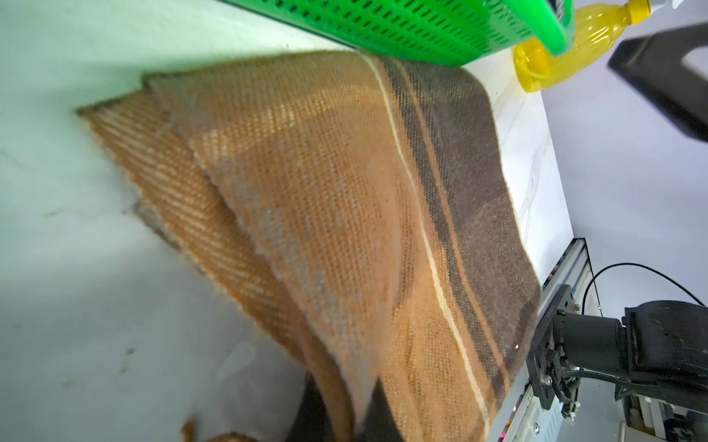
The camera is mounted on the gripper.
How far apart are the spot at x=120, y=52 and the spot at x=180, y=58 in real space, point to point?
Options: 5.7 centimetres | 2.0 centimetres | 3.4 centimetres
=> 2.0 centimetres
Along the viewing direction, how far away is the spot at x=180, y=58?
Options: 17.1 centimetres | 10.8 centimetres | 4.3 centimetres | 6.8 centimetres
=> 10.8 centimetres
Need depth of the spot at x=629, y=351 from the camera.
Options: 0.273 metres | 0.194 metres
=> 0.273 metres
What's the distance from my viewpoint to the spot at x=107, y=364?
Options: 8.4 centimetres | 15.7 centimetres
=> 8.4 centimetres
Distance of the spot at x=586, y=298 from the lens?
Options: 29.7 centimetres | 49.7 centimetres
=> 49.7 centimetres
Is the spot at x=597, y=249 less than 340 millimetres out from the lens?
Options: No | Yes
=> No
